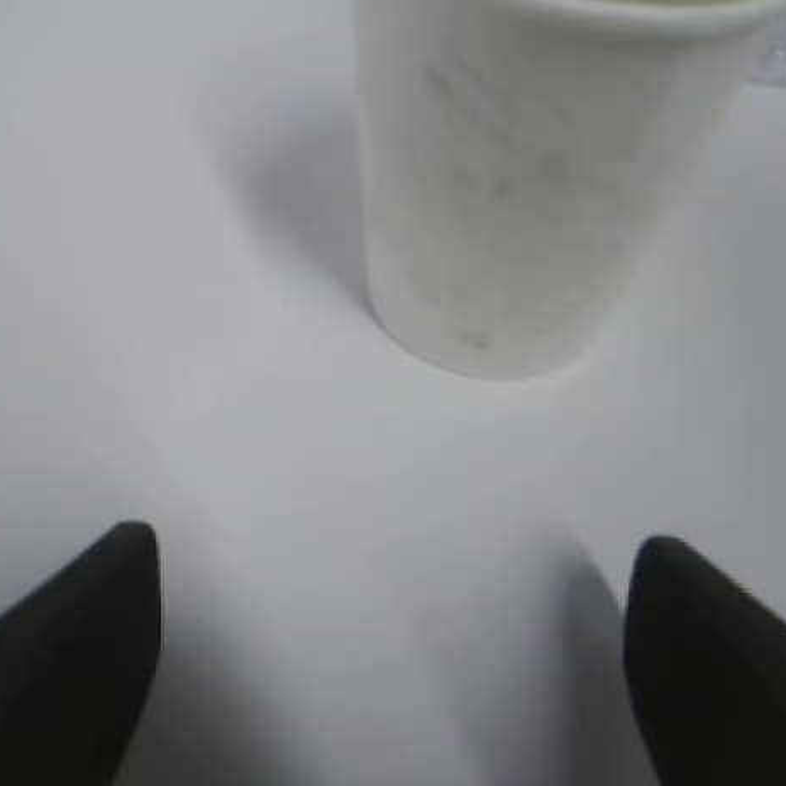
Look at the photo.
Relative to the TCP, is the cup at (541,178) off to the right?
Yes.
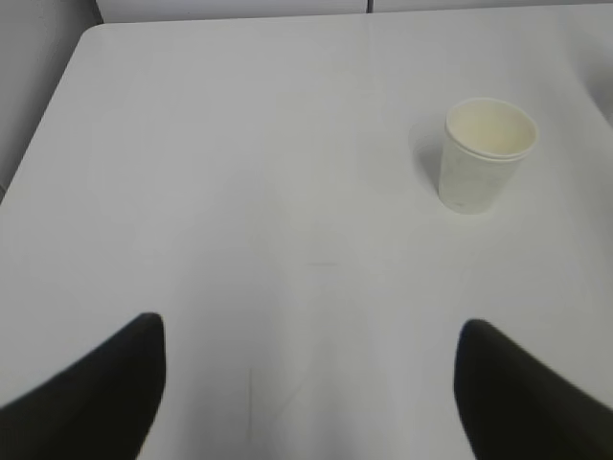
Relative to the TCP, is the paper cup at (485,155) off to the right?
Yes.
